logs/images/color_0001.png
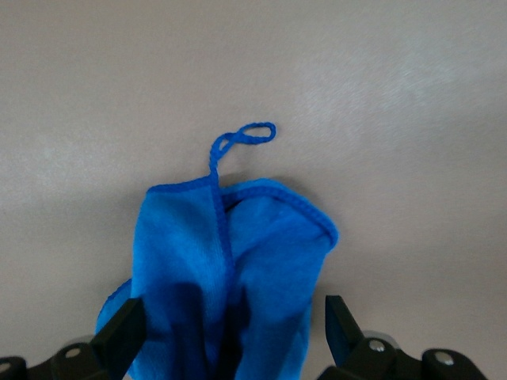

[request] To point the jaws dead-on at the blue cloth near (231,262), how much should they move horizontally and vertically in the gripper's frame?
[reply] 1 millimeter to the left / 28 millimeters up
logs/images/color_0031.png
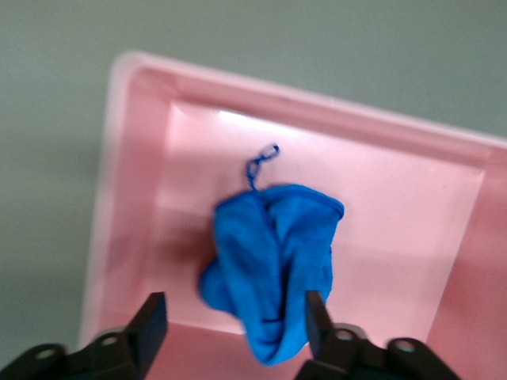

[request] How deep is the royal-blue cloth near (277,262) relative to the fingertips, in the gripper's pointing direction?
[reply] around 90 millimeters
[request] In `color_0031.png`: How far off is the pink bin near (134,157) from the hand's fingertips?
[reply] around 120 millimeters
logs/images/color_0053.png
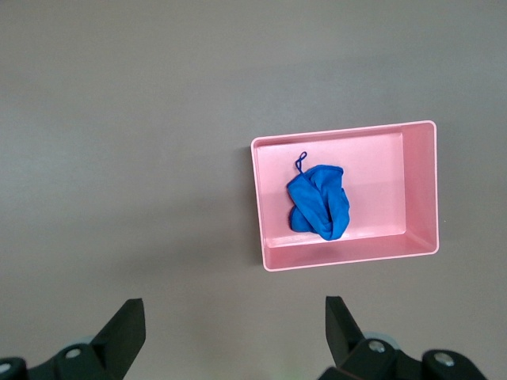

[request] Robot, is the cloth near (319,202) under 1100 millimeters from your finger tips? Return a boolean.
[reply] true
